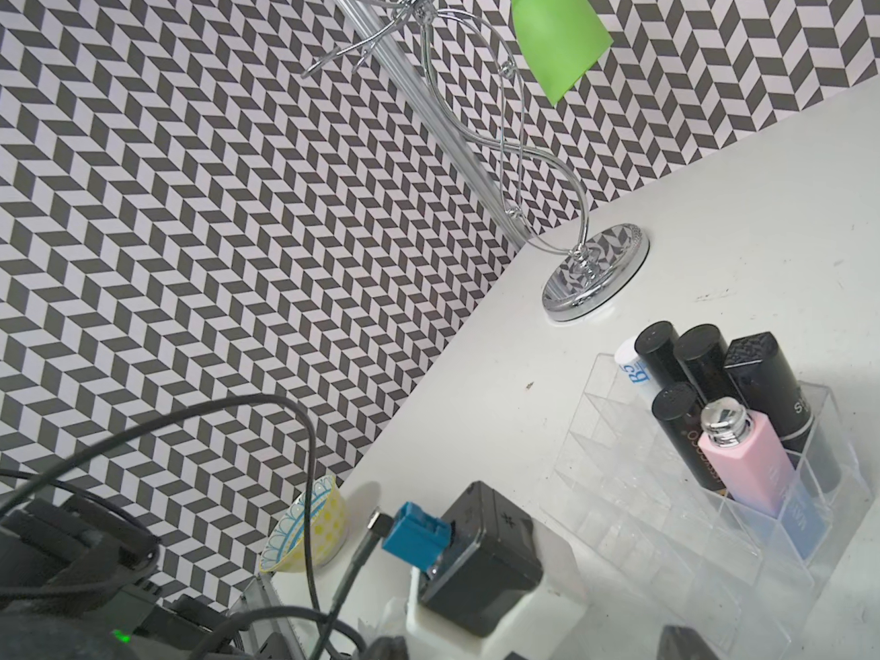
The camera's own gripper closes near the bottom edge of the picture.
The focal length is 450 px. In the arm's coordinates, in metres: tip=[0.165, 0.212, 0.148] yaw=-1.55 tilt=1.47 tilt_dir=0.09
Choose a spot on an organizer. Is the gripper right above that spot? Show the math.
Organizer: pixel (701, 552)
Spot straight below the gripper: below the image
Gap right in the image ≈ 0.019 m
Gap up in the image ≈ 0.106 m
Image right, in the arm's axes = (cos(yaw), sin(yaw)) = (cos(-1.55), sin(-1.55)) = (0.021, -1.000)
Image up, in the arm's axes = (-sin(yaw), cos(yaw)) = (1.000, 0.021)
Move = gap right * image right + gap up * image up = 0.019 * (0.021, -1.000) + 0.106 * (1.000, 0.021) = (0.106, -0.017) m
Goal = tip + move = (0.165, 0.212) + (0.106, -0.017) = (0.271, 0.195) m
Length of the move = sqrt(0.106^2 + (-0.017)^2) = 0.107 m
Lined up (within 0.02 m)? 0.107 >= 0.02, so no
